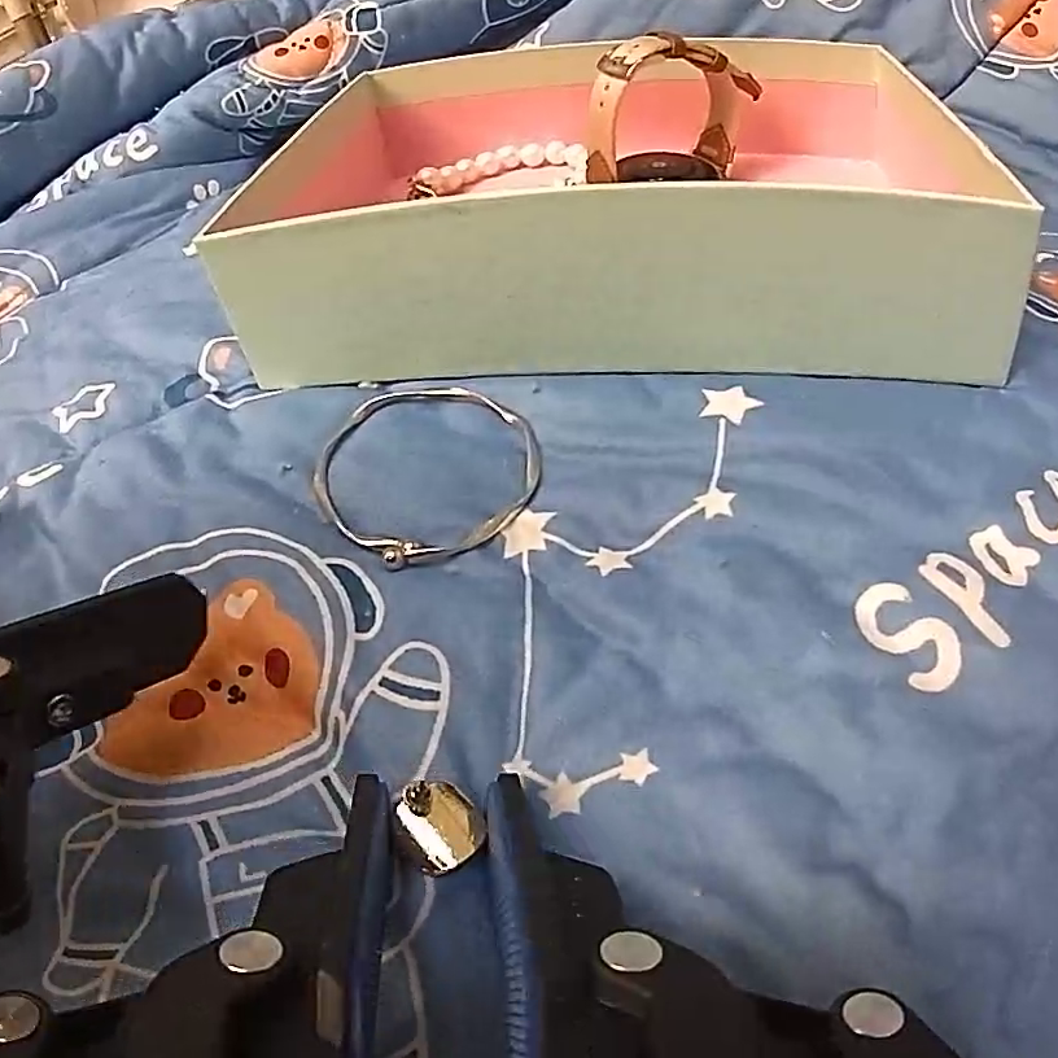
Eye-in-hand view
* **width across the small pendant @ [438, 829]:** 1.5 centimeters
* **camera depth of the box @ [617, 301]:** 16.7 centimeters
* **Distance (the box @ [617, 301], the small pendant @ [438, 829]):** 12.0 centimeters
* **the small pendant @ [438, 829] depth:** 11.6 centimeters
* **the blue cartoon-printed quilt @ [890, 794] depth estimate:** 10.7 centimeters
